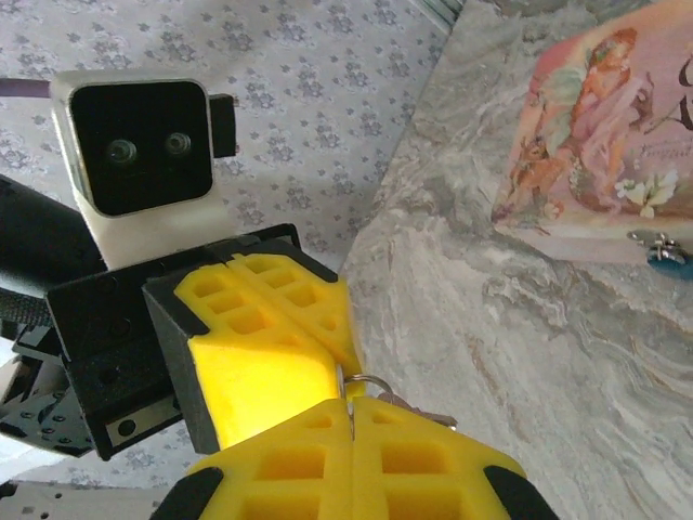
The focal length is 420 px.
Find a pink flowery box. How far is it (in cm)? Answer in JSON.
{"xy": [600, 170], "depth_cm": 29.7}
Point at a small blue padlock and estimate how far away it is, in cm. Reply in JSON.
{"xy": [667, 257], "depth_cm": 27.8}
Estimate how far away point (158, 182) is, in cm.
14.5
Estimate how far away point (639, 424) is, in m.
0.297
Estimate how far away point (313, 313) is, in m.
0.116
